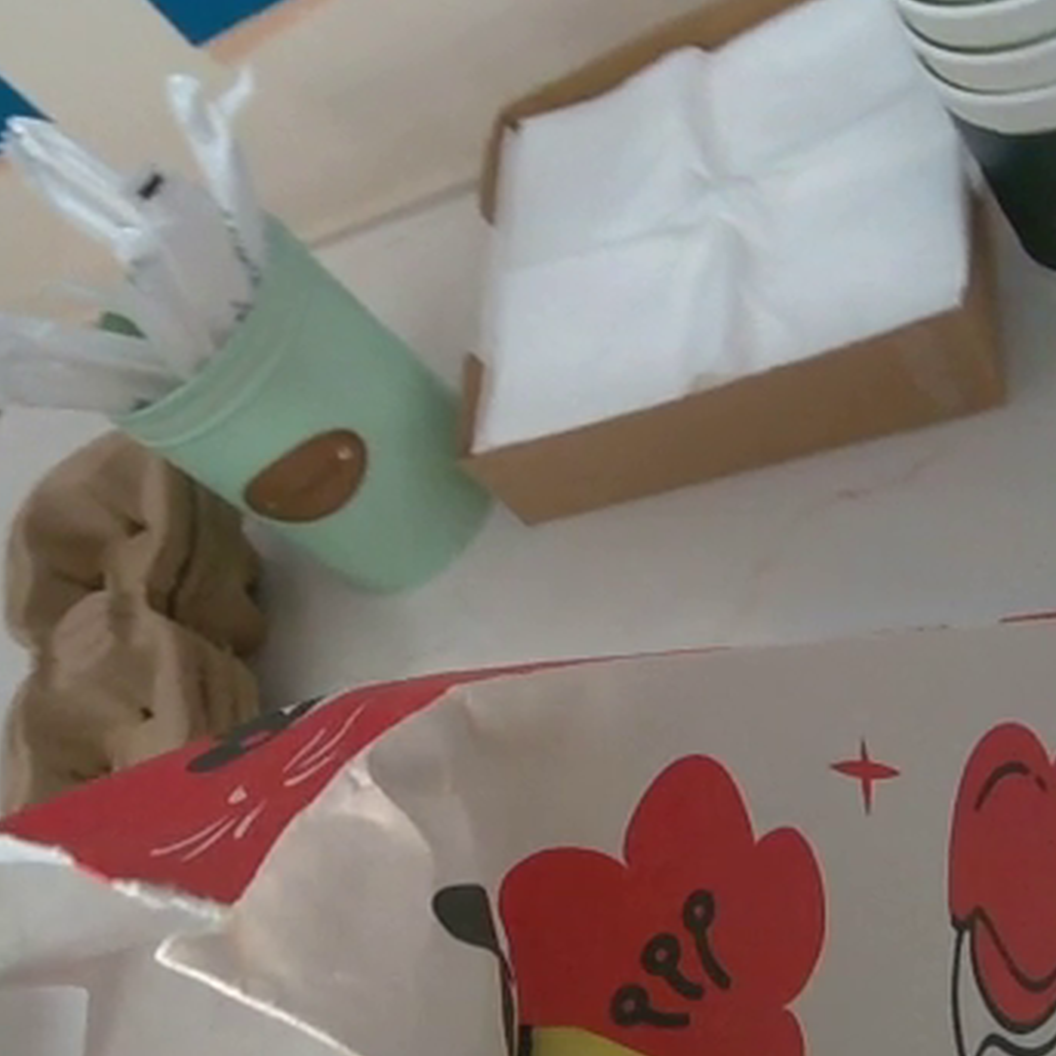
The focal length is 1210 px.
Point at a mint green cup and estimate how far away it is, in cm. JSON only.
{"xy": [309, 423], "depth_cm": 48.0}
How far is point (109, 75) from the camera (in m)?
0.676
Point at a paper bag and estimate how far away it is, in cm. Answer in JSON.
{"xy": [959, 900], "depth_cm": 14.7}
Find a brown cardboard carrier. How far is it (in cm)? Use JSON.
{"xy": [931, 370], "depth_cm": 42.0}
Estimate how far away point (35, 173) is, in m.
0.480
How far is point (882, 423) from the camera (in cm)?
44.8
